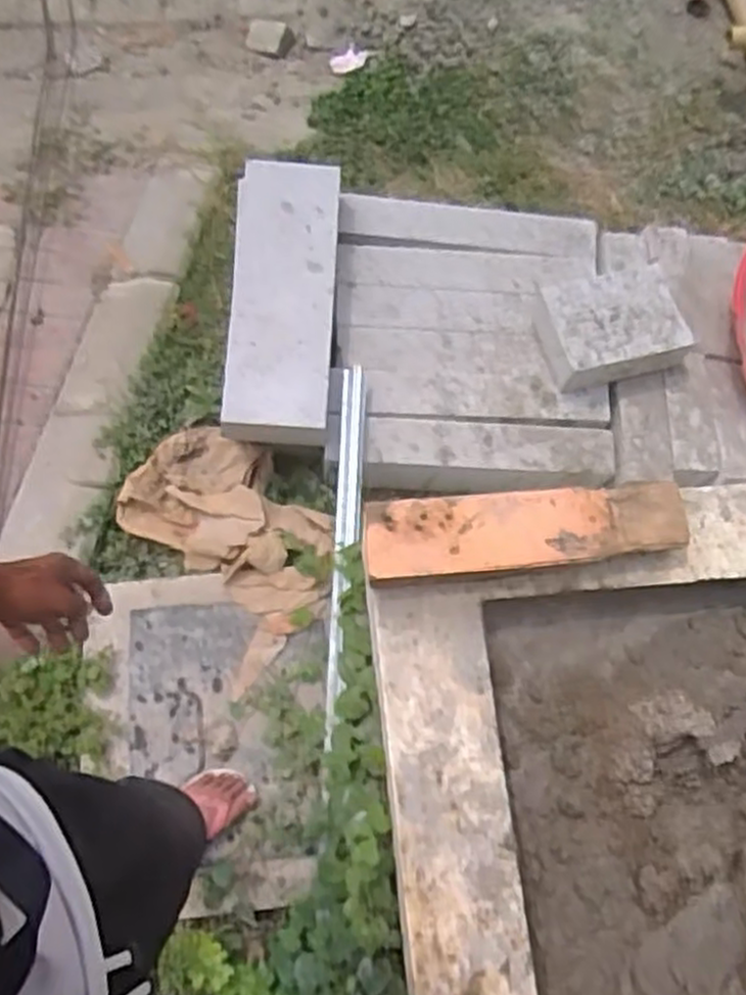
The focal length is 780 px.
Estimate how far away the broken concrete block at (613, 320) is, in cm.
160.6
